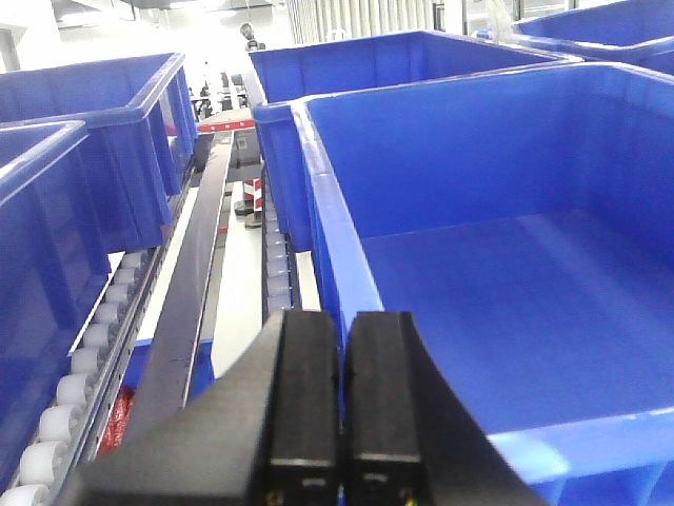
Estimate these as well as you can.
Operator: At which pixel can you see a dark rail, and how far away, in cm?
Robot: x=195, y=286, 51 centimetres
Operator: Point x=202, y=430 is less than 3.2 centimetres from camera, true? (Y/N)
Robot: N.
Operator: Give the pixel coordinates of a large blue crate.
Robot: x=506, y=254
